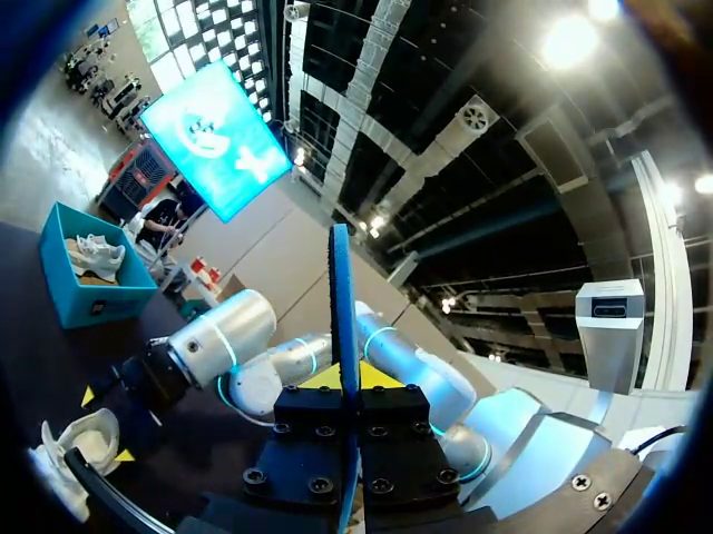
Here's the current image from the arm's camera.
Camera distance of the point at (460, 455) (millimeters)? About 301 mm.
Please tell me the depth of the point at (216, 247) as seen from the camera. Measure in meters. Roughly 2.210 m.
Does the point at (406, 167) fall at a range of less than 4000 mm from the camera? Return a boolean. False
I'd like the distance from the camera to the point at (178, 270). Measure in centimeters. 158.8 cm or so.
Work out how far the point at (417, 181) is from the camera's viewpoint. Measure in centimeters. Looks like 590.5 cm.
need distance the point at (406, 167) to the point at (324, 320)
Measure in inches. Close to 201.4 in.
